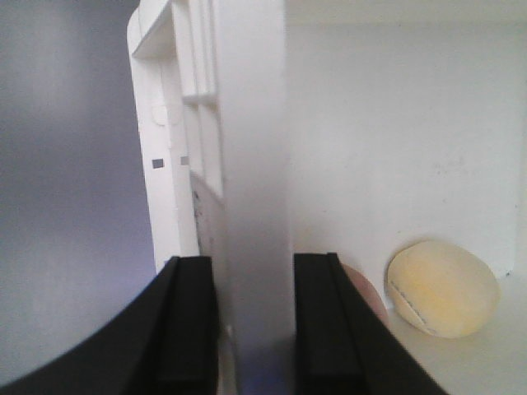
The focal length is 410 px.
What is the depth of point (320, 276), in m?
0.093
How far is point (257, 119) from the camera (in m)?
0.074
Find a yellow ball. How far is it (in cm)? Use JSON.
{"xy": [443, 290], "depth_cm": 32.1}
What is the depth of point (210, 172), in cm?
10.9
